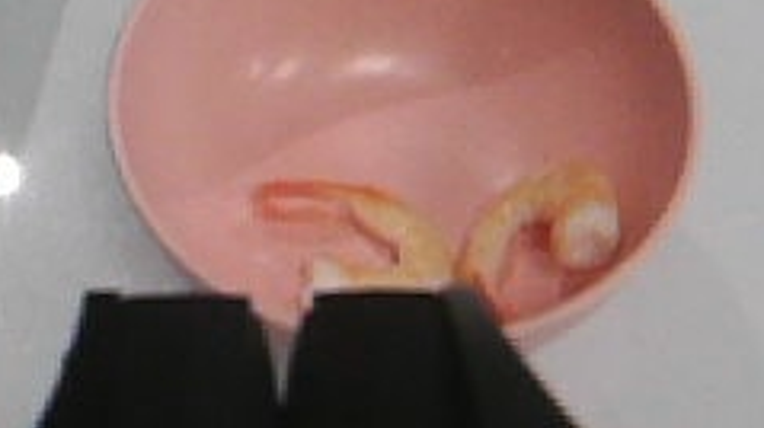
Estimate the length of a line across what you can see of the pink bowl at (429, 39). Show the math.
True span ≈ 13.1 cm
Edge pixels: (109, 92), (694, 115)
Span in the image = sqrt((694 - 109)^2 + (115 - 92)^2) = 585 px
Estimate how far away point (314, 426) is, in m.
0.096
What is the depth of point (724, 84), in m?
0.420
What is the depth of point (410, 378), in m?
0.100
